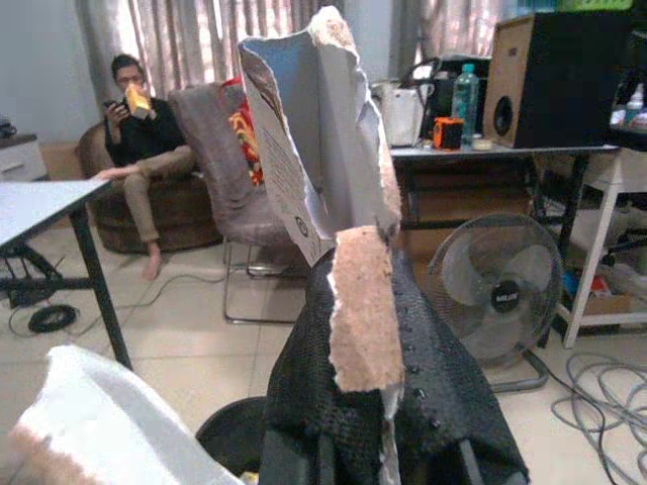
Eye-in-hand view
**Question:** Give the 3D distance separating the point at [438, 123] and the fan at [495, 293]. (Unit: inches) Format: JSON
**Answer:** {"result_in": 19.6}

**Question:** Say the depth of the point at [554, 308]. (Unit: inches) Format: JSON
**Answer:** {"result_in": 50.7}

**Question:** Camera distance of the fan at [495, 293]? (Unit: inches) Format: JSON
**Answer:** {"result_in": 45.3}

**Question:** Say the depth of the point at [427, 115]. (Unit: inches) Format: JSON
**Answer:** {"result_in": 47.8}

**Question:** the depth at the point at [413, 135]? (Unit: inches) Format: JSON
**Answer:** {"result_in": 45.7}

**Question:** what is distance of the point at [627, 25] to the camera
(Unit: inches) Format: JSON
**Answer:** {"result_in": 39.7}

**Question:** Is it the point at [437, 67] or the point at [339, 294] that's farther from the camera? Format: JSON
**Answer:** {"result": "point at [437, 67]"}

